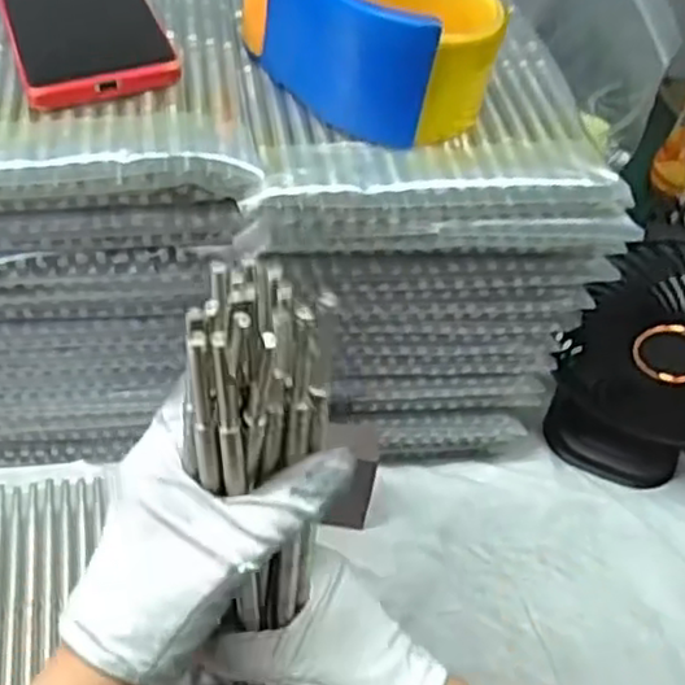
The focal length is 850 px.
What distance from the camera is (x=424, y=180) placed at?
16.04 inches

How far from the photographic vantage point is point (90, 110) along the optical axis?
0.41m

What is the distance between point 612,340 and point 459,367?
123 mm

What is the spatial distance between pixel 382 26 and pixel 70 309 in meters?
0.21

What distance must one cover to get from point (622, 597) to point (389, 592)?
0.14m

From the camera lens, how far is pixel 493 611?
49.4 centimetres

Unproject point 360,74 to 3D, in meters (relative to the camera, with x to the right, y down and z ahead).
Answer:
(0.006, -0.126, 0.420)

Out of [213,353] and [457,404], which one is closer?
[213,353]

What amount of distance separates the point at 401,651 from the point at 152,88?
291 millimetres

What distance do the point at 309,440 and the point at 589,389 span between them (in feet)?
1.09

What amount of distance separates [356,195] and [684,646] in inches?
12.41

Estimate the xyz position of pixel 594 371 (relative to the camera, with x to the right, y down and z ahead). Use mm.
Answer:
(162, 21, 581)

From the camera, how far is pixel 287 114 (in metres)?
0.44

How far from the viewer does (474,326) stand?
1.580 feet

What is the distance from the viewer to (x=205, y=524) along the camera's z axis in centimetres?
29.2

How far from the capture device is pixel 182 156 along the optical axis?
0.39m

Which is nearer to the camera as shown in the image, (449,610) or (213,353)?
(213,353)

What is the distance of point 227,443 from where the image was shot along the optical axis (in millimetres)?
279

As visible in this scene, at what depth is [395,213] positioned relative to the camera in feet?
1.34

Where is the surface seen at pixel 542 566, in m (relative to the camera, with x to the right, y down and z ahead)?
(0.119, 0.136, 0.520)
